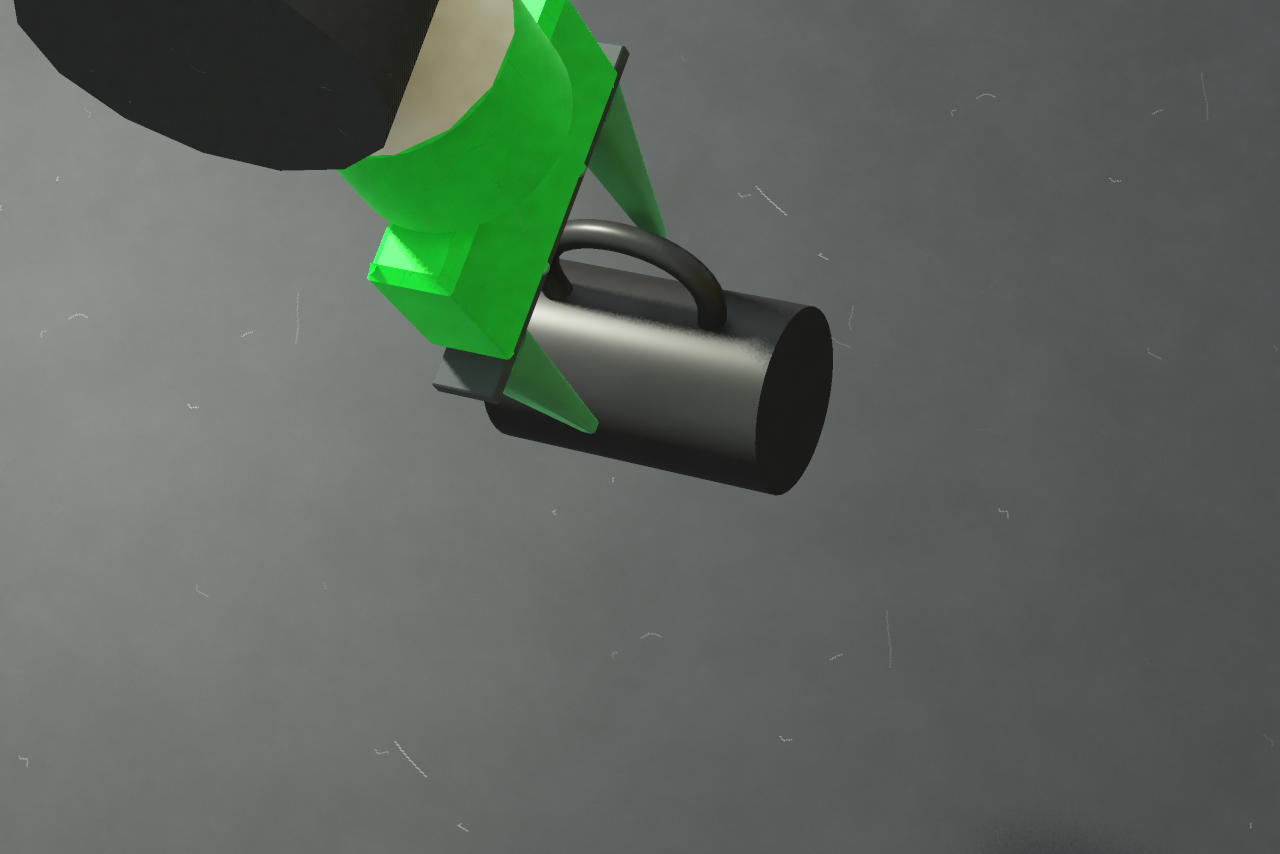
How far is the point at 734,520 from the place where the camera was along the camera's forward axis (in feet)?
3.59

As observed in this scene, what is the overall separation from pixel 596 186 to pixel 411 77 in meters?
0.56

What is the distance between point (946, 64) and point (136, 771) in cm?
51.3

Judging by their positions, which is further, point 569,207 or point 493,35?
point 569,207

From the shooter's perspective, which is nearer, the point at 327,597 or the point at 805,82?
the point at 327,597

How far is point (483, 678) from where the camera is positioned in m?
1.07

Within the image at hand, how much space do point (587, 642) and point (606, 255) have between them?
0.19 m

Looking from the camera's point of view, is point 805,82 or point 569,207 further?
point 805,82

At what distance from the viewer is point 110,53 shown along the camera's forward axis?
57.6cm

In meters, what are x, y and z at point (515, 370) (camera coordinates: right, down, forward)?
(-0.038, -0.017, 0.726)

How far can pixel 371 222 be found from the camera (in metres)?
1.16

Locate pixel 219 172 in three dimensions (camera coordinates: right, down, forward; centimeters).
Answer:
(-20.6, -12.5, 117.8)

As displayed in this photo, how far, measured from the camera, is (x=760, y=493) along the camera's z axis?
3.604 ft

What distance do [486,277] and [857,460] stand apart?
439 millimetres

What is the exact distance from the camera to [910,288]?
1136mm

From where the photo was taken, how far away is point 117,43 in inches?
22.45

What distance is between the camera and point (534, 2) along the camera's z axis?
700mm

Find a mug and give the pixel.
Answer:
(677,365)
